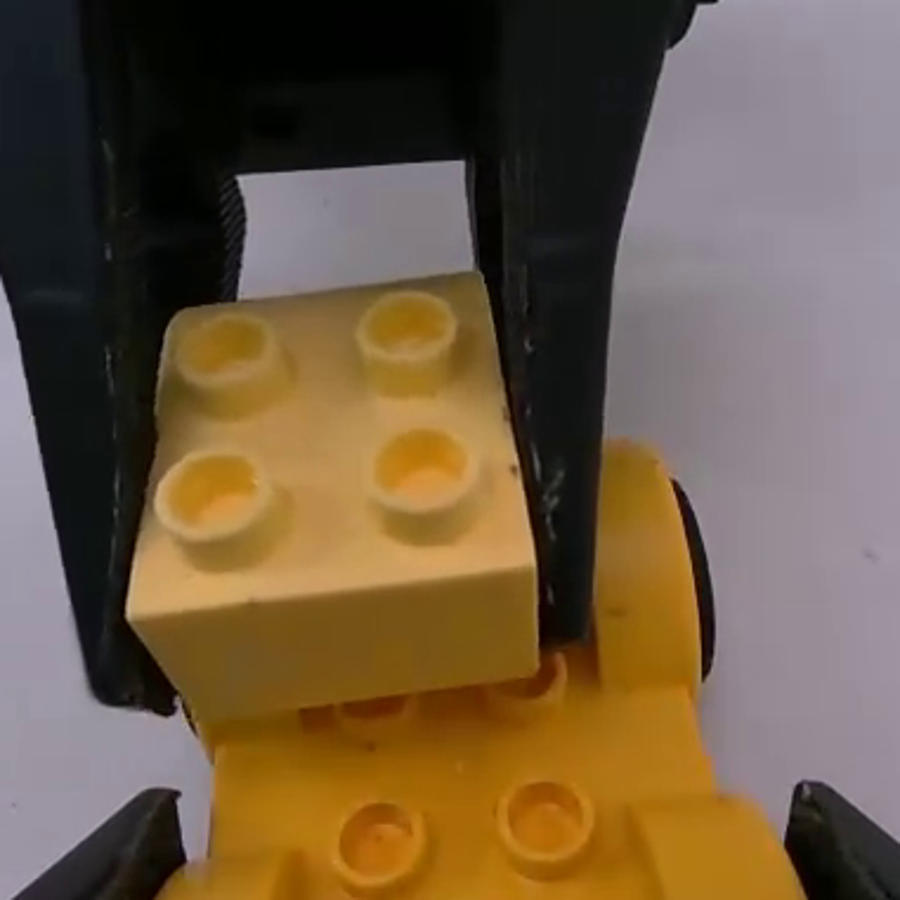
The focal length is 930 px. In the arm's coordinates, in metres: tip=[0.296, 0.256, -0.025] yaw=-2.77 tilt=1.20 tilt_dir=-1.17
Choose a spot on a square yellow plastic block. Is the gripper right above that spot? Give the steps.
Square yellow plastic block: pixel (334, 539)
Going straight down, the gripper lands at: (494, 842)
Error right in the image ≈ -0.011 m
Error up in the image ≈ 0.012 m
Image right, in the arm's axes = (cos(yaw), sin(yaw)) = (cos(-2.77), sin(-2.77)) = (-0.932, -0.363)
Image up, in the arm's axes = (-sin(yaw), cos(yaw)) = (0.363, -0.932)
Move = error right × image right + error up × image up = -0.011 × (-0.932, -0.363) + 0.012 × (0.363, -0.932) = (0.015, -0.007) m
Target = tip + move = (0.296, 0.256) + (0.015, -0.007) = (0.311, 0.249) m
Length of the move = √(0.015² + (-0.007)²) = 0.017 m
Lined up (within 0.02 m)? 0.017 < 0.02, so yes
